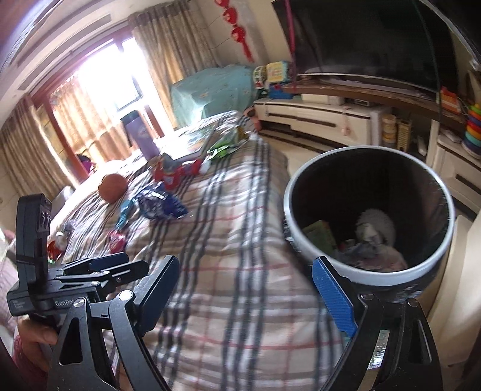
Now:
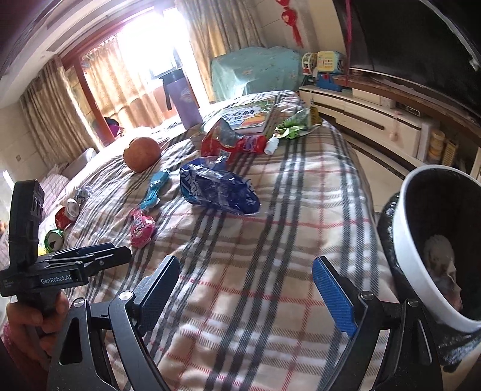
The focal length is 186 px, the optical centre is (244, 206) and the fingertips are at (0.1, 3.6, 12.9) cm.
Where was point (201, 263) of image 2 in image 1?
[155, 257]
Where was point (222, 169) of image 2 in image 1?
[161, 190]
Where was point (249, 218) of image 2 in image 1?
[184, 222]
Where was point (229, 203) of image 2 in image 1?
[164, 212]
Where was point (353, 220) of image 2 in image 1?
[251, 209]
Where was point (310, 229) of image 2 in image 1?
[223, 222]
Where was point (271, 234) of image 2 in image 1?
[197, 229]
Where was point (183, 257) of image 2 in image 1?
[144, 255]
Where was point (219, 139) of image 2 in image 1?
[164, 168]
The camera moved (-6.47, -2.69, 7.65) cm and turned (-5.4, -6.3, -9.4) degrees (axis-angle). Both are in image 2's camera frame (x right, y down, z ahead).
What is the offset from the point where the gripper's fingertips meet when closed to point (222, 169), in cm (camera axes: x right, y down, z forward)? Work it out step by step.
Match in image 1: (161, 190)
Lens distortion: too large to triangulate
Depth ≈ 19.5 cm
Right of the camera ≈ -2.4 cm
Down from the camera ≈ -4.0 cm
From the fingertips = (right, down, depth) - fingertips = (-2.4, -4.0, 19.5) - (0.1, 3.6, 12.9) = (-2.5, -7.6, 6.6) cm
Between the fingers? no
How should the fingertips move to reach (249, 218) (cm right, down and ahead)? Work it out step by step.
Match in image 1: (184, 222)
Lens distortion: too large to triangulate
Depth ≈ 19.4 cm
Right of the camera = (x - centre x) · depth / focal length = (249 - 244) · 19.4 / 186 = 0.5 cm
Down from the camera = (y - centre y) · depth / focal length = (218 - 206) · 19.4 / 186 = 1.3 cm
From the fingertips = (right, down, depth) - fingertips = (0.5, 1.3, 19.4) - (0.1, 3.6, 12.9) = (0.4, -2.3, 6.5) cm
Between the fingers? no
